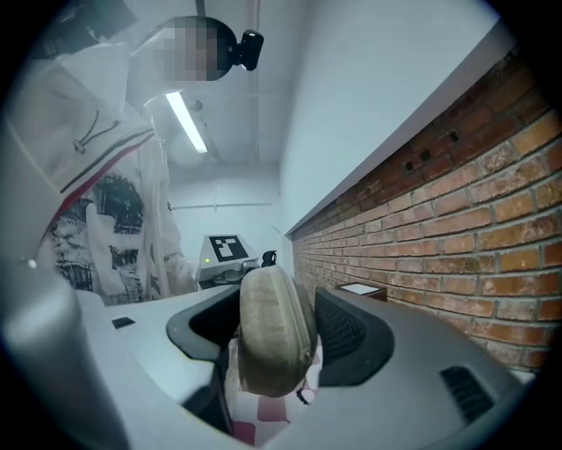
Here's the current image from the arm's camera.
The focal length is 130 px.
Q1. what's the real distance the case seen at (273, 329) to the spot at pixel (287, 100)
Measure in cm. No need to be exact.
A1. Approximately 210 centimetres

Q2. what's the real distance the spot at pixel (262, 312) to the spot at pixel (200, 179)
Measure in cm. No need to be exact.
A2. Approximately 303 centimetres

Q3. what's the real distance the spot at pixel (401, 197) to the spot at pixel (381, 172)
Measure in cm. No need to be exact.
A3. Approximately 15 centimetres

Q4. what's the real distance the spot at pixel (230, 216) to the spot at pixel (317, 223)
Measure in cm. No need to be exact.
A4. Approximately 171 centimetres

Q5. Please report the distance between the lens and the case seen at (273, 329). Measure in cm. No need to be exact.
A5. Approximately 8 centimetres

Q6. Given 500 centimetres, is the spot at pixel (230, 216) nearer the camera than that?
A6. Yep

